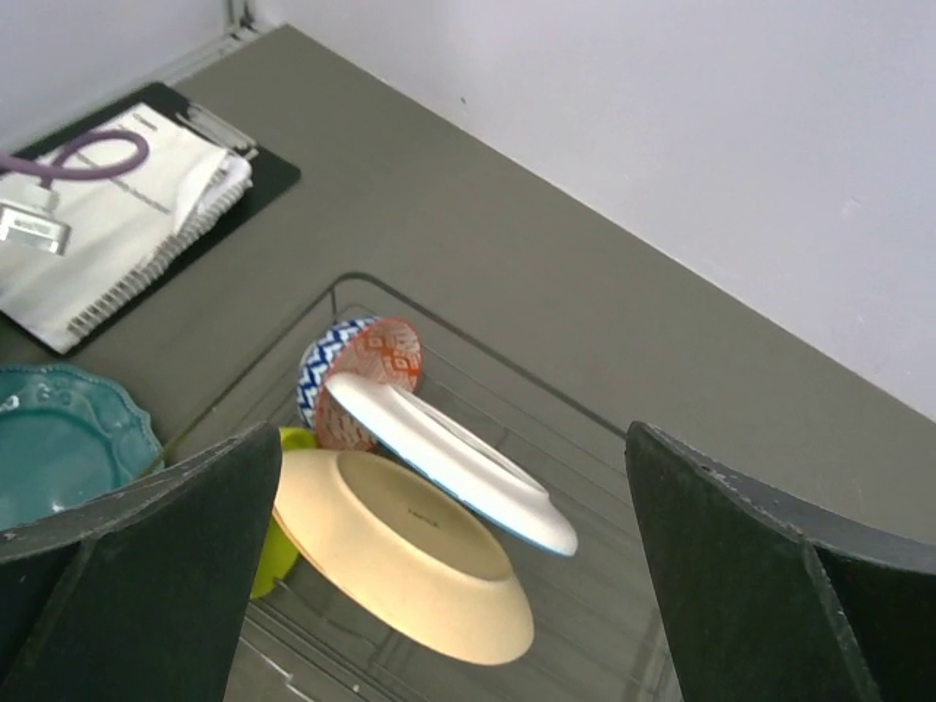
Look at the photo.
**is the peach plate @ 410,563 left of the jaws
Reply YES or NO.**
YES

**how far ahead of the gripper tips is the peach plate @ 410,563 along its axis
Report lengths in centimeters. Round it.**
3

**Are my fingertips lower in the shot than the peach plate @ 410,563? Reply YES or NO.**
NO

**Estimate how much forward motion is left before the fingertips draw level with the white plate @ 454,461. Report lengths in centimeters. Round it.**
8

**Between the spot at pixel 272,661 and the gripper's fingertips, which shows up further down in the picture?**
the spot at pixel 272,661

